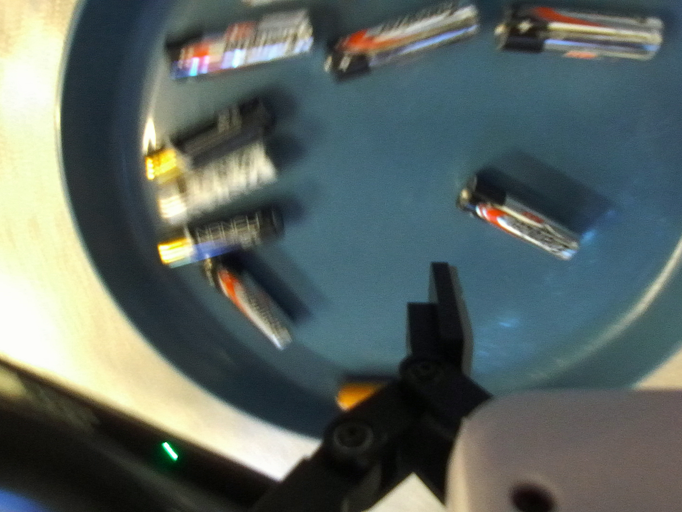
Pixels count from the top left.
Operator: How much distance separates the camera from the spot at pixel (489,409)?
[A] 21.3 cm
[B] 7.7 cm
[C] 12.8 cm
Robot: [B]
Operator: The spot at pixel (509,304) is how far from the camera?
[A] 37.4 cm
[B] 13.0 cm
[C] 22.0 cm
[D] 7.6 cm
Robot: [C]
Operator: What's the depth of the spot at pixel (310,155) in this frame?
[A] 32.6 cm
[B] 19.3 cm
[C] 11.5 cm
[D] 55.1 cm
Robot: [B]
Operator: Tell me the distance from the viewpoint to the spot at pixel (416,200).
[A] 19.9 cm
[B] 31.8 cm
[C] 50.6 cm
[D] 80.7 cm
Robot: [A]
